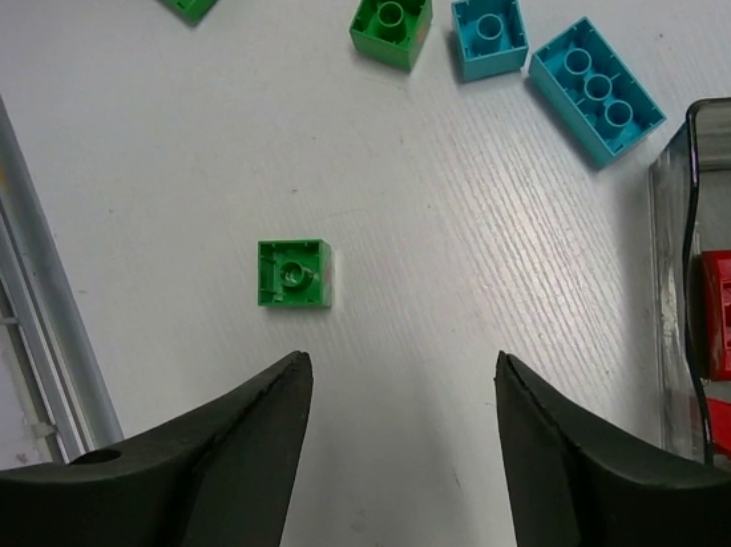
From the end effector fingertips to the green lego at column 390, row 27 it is 18.6 cm.
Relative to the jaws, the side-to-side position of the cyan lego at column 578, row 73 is 7.9 cm to the right.
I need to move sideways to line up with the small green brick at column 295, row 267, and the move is 5.8 cm to the left.
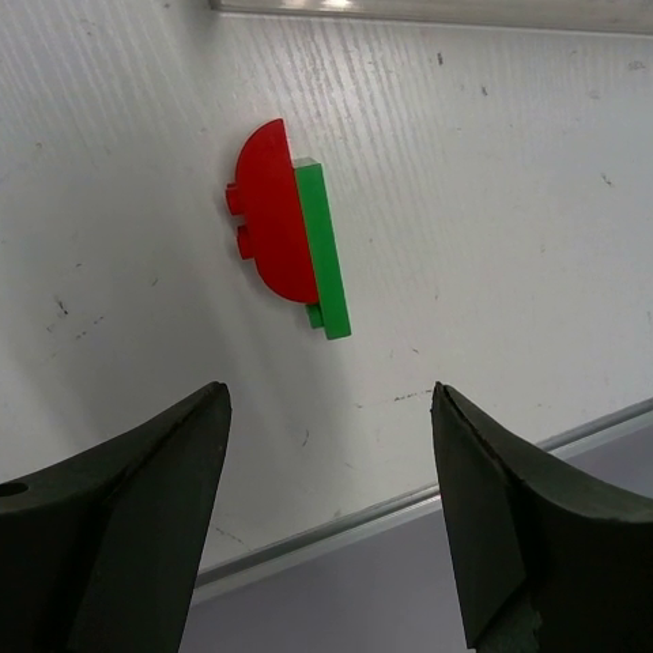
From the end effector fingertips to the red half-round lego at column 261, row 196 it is 7.2 cm.
